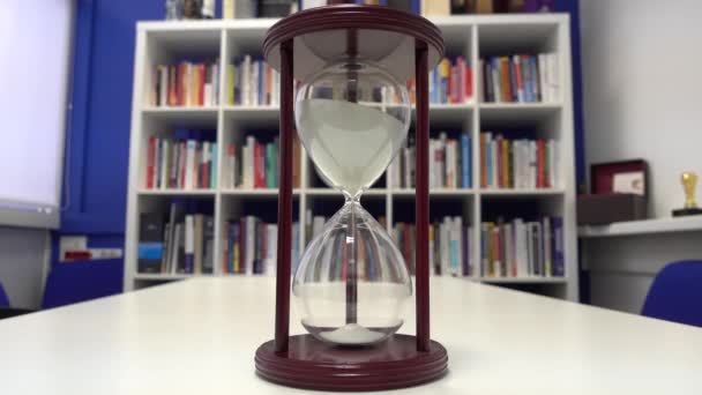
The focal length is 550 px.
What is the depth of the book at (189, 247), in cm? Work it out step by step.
Opposite edges: (189, 214), (188, 273)
Actual size ~ 28.7 cm
Size in pixels = sqrt((189 - 188)**2 + (273 - 214)**2) = 59 px
Distance from the camera = focal length * actual size / size in pixels = 550 * 28.7 / 59 = 267.5 cm
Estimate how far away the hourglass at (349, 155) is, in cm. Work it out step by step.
Opposite edges: (352, 4), (352, 390)
Actual size ~ 34.4 cm
Size in pixels = 390 - 4 = 386 px
Distance from the camera = focal length * actual size / size in pixels = 550 * 34.4 / 386 = 49.0 cm
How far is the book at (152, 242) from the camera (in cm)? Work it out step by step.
Opposite edges: (152, 212), (149, 273)
Actual size ~ 29.7 cm
Size in pixels = sqrt((152 - 149)**2 + (273 - 212)**2) = 61 px
Distance from the camera = focal length * actual size / size in pixels = 550 * 29.7 / 61 = 267.8 cm
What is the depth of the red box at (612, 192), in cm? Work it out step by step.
Opposite edges: (576, 197), (648, 197)
Actual size ~ 31.0 cm
Size in pixels = 648 - 576 = 72 px
Distance from the camera = focal length * actual size / size in pixels = 550 * 31.0 / 72 = 236.8 cm
